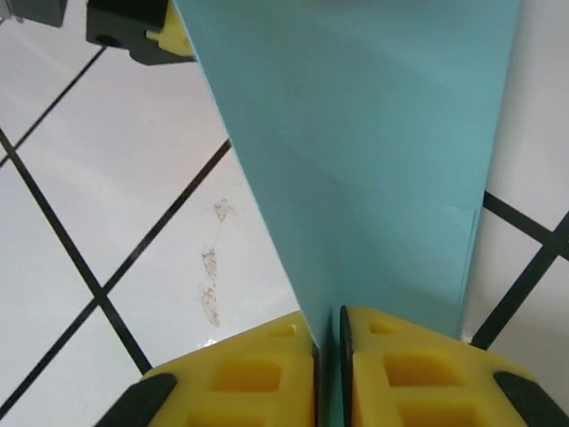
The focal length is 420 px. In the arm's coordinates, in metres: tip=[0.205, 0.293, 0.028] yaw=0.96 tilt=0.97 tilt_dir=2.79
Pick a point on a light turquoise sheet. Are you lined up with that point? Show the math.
Light turquoise sheet: pixel (351, 42)
Where the gripper would land, going straight down: (333, 330)
Offset right in the image ≈ 0.008 m
Offset up in the image ≈ 0.079 m
Image right, in the arm's axes = (cos(yaw), sin(yaw)) = (cos(0.96), sin(0.96)) = (0.574, 0.819)
Image up, in the arm's axes = (-sin(yaw), cos(yaw)) = (-0.819, 0.574)
Move = offset right × image right + offset up × image up = 0.008 × (0.574, 0.819) + 0.079 × (-0.819, 0.574) = (-0.060, 0.052) m
Target = tip + move = (0.205, 0.293) + (-0.060, 0.052) = (0.145, 0.345) m
Distance to move = √((-0.060)² + 0.052²) = 0.079 m
Lined up (within 0.02 m)? 0.079 ≥ 0.02, so no
